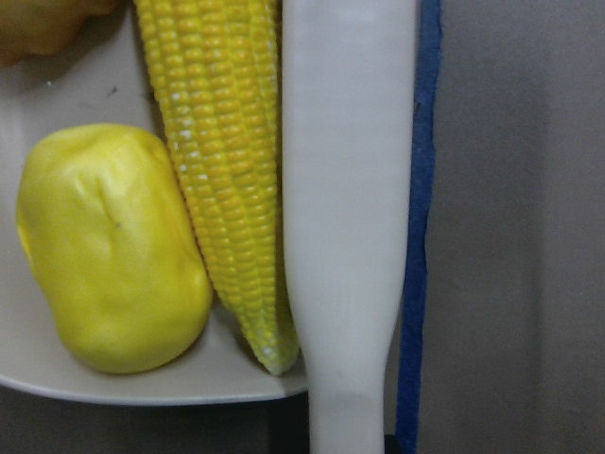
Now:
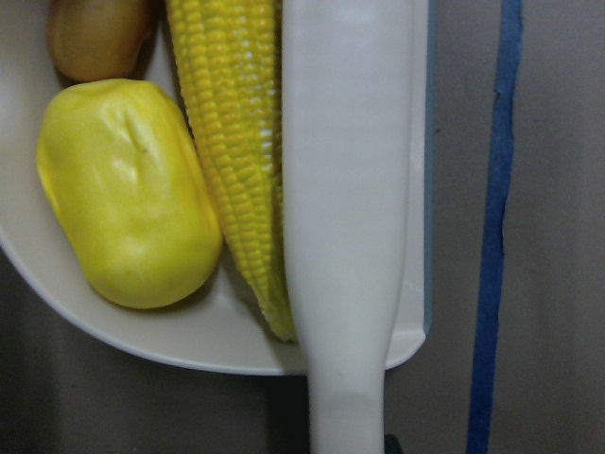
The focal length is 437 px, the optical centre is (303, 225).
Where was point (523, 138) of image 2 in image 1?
[444, 150]
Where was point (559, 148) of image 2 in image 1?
[480, 160]
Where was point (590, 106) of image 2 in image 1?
[511, 117]
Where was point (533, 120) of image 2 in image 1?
[454, 131]
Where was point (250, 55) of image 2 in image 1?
moved
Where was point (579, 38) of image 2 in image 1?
[500, 46]
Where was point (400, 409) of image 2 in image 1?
hidden
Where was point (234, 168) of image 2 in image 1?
moved
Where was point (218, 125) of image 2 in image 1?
moved
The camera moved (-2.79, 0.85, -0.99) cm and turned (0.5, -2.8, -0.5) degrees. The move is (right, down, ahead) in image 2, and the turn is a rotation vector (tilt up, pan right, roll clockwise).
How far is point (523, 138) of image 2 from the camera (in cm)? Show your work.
In image 1: (444, 150)
Lens distortion: small
Corrected for the turn = (444, 150) rotated by (-0.5, 2.8, 0.5) degrees = (468, 154)
Disparity in x = 468 - 523 = -55 px
Pixels from centre = 468 - 303 = 165 px
Depth = (focal length * move right - pixels from centre * move ahead) / disparity = (437 * (-2.79) - 165 * (-0.99)) / (-55) = (-1219.23 - (-163.35)) / (-55) = -1055.88 / (-55) = 19.2 cm
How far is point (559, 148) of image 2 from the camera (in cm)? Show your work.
In image 1: (480, 160)
Lens distortion: small
Corrected for the turn = (480, 160) rotated by (-0.5, 2.8, 0.5) degrees = (506, 164)
Disparity in x = 506 - 559 = -53 px
Pixels from centre = 506 - 303 = 203 px
Depth = (focal length * move right - pixels from centre * move ahead) / disparity = (437 * (-2.79) - 203 * (-0.99)) / (-53) = (-1219.23 - (-200.97)) / (-53) = -1018.26 / (-53) = 19.2 cm
